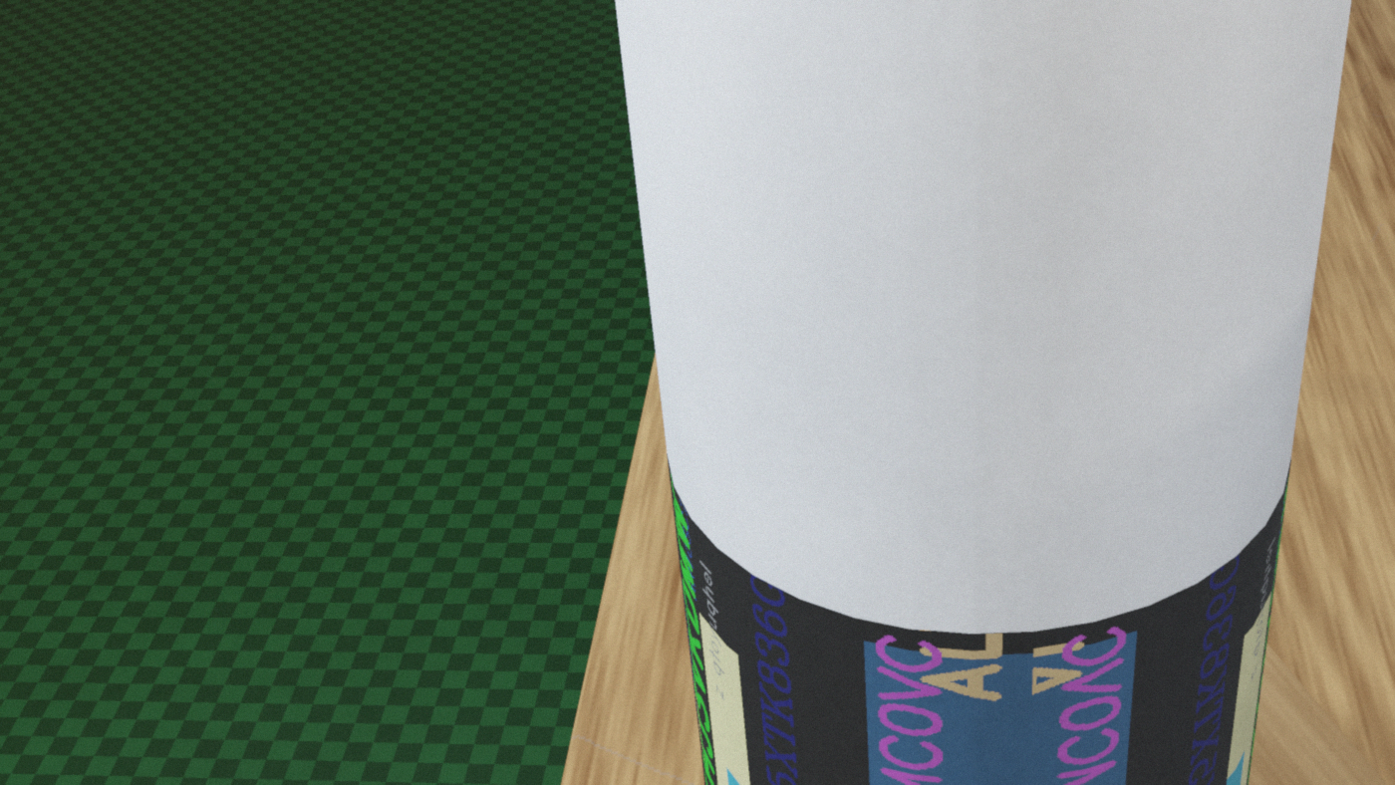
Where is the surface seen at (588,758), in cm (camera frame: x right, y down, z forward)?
(-2.6, 8.6, 42.6)

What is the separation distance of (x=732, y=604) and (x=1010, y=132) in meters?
0.086

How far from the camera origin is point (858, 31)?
0.184 meters

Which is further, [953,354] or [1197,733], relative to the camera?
[1197,733]

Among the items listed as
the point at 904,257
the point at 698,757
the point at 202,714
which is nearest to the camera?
the point at 904,257

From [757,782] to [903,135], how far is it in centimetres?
11.4

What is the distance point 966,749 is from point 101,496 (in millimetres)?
1699

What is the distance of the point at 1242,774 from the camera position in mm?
270

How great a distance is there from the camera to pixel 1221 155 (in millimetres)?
194

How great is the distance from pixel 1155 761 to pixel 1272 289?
0.232 feet

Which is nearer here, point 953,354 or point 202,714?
point 953,354

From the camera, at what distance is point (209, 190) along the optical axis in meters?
2.340

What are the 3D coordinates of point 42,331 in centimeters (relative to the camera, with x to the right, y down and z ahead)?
(-75.4, -7.1, 208.6)

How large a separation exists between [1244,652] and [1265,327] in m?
0.056

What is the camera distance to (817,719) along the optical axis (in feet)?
0.803

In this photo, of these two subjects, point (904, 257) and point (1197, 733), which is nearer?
point (904, 257)

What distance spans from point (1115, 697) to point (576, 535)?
1480mm

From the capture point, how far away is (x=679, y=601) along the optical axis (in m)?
0.468

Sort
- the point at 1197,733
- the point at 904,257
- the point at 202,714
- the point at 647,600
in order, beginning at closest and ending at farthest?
the point at 904,257 → the point at 1197,733 → the point at 647,600 → the point at 202,714

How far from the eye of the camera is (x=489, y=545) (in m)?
1.700

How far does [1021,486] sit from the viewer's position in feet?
0.696

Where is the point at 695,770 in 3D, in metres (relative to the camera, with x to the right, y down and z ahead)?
(-0.001, 0.088, 0.420)

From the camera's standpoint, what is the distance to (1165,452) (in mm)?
214
